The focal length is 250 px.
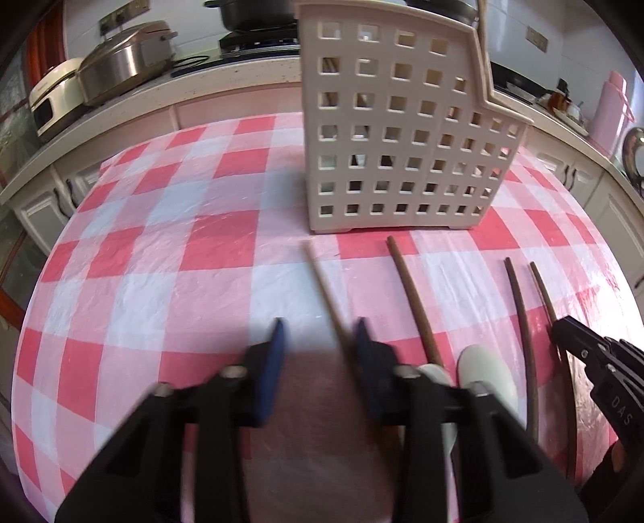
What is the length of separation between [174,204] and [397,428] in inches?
9.73

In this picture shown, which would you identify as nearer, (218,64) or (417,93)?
(417,93)

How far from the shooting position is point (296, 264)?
159 millimetres

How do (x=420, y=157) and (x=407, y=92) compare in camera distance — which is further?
(x=420, y=157)

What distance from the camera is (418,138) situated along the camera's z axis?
120 millimetres

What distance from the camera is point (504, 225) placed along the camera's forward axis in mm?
190

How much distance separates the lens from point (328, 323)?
134 mm

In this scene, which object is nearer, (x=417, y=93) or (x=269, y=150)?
(x=417, y=93)

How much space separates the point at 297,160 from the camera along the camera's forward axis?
0.790ft

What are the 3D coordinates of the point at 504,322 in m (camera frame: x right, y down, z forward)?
(0.123, 0.039, 0.131)

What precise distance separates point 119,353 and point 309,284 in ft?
0.45

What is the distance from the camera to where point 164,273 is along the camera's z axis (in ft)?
0.50

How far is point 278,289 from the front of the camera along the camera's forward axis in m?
0.15

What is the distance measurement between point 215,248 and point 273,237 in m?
0.04

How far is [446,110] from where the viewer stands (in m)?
0.10

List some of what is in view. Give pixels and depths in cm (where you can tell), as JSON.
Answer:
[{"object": "cream perforated utensil basket", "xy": [395, 133], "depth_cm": 11.6}, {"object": "rice cooker", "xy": [125, 60]}, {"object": "pale chopstick", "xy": [326, 290], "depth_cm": 14.7}, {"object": "pink flask", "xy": [610, 109]}]

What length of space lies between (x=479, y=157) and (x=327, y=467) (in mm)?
193

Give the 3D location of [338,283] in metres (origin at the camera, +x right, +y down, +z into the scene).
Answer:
(0.011, 0.011, 0.150)
